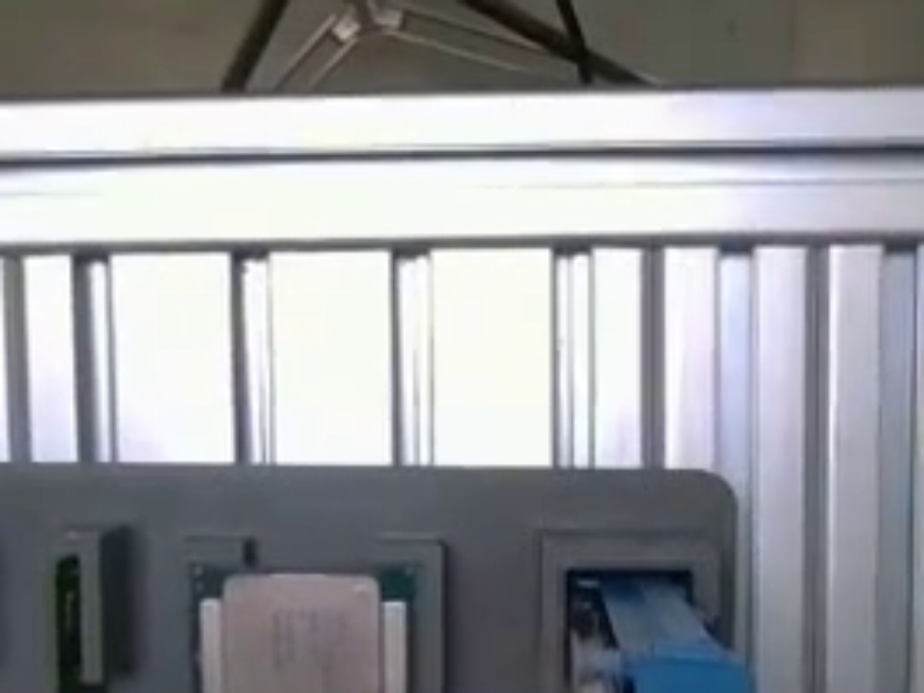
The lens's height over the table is 34.2 cm.
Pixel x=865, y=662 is 0.0 cm above the table.
